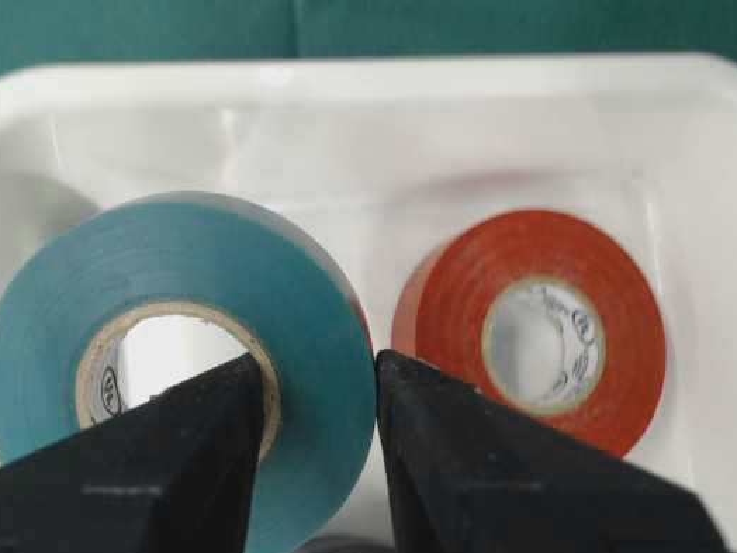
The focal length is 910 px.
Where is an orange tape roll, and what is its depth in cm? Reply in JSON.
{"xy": [535, 310], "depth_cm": 26.2}
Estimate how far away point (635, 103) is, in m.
0.233
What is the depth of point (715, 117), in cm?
23.8
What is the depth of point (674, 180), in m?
0.262
